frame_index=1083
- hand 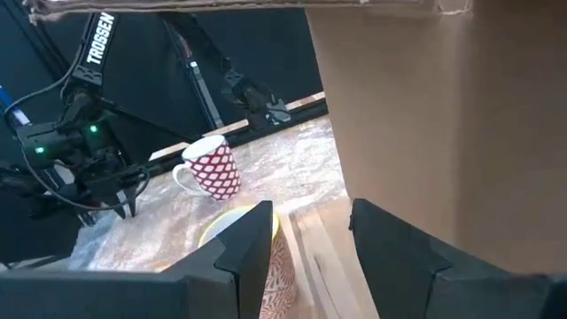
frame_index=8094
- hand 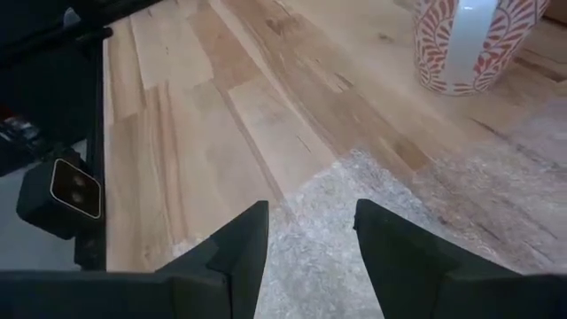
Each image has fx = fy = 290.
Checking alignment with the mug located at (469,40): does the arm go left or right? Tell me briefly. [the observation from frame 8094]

Right for the mug located at (469,40).

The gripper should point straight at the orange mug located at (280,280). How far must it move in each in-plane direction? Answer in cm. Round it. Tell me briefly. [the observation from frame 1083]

Correction is 2 cm left and 16 cm down.

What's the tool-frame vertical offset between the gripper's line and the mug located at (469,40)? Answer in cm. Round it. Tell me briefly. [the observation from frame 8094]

Just 6 cm up.

